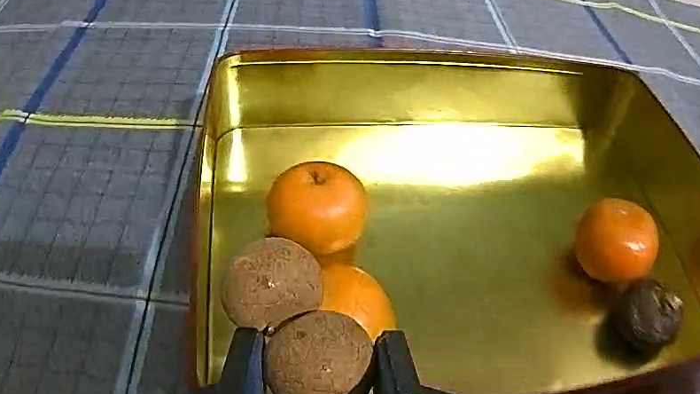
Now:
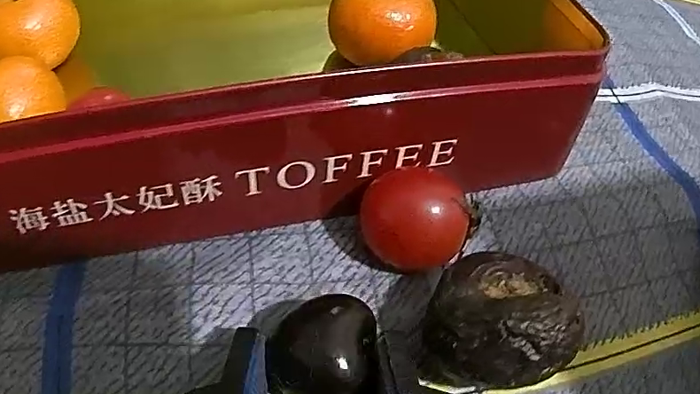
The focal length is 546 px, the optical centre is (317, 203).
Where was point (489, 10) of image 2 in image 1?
[685, 230]
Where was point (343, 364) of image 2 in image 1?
out of view
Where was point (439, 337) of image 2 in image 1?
out of view
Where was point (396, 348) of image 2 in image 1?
out of view
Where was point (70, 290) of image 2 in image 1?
out of view
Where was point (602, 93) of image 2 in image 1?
out of view
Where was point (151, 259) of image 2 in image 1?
out of view
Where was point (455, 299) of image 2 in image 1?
out of view
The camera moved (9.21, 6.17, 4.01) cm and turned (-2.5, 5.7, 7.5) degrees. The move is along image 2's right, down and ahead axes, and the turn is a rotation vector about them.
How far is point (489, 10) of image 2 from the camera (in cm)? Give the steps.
Match in image 1: (685, 230)
Lens distortion: too large to triangulate
Depth ≈ 21.3 cm
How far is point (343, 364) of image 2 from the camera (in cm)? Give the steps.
Match in image 1: out of view, so can't triangulate
Depth ≈ 11.0 cm
